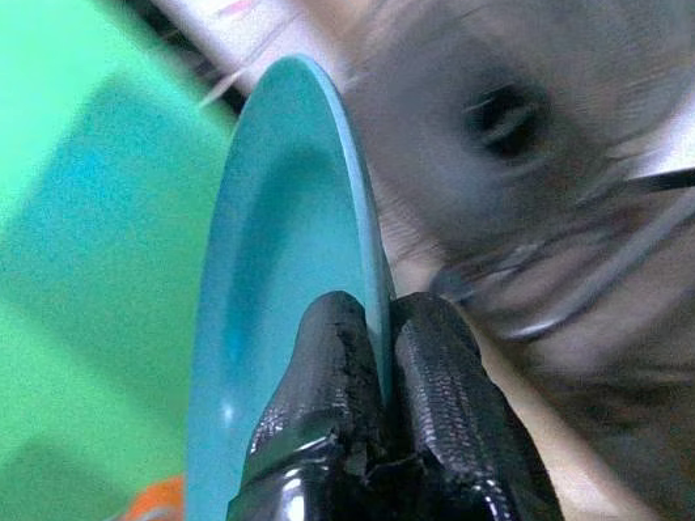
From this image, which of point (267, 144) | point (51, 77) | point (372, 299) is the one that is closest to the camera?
point (372, 299)

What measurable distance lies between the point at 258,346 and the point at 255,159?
78 mm

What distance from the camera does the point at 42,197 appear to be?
1.535ft

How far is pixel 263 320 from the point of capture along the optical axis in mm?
217

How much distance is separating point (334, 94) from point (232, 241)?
0.437 feet

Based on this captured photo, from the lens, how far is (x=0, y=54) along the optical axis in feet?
1.436

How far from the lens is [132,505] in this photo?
20.38 inches

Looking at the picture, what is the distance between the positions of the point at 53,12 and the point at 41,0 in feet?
0.038

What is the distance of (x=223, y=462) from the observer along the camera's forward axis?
21.6 cm

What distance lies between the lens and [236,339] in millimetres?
237

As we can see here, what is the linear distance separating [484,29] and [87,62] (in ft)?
1.529

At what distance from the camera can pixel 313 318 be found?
8.0cm

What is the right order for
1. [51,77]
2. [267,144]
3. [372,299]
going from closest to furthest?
[372,299] → [267,144] → [51,77]

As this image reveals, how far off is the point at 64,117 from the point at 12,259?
14.0cm

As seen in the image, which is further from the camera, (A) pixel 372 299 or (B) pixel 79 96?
(B) pixel 79 96

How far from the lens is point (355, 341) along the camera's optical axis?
7.5cm

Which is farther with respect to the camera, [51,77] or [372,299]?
[51,77]

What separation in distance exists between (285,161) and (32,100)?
1.245 feet

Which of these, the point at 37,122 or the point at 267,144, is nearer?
the point at 267,144

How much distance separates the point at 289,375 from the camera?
0.231 ft

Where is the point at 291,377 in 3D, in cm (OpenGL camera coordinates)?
(-0.7, -1.6, -7.0)

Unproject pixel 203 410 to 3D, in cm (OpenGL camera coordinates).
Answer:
(-6.3, -6.6, -23.0)

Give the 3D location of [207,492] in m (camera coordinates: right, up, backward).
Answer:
(-0.058, -0.096, -0.214)
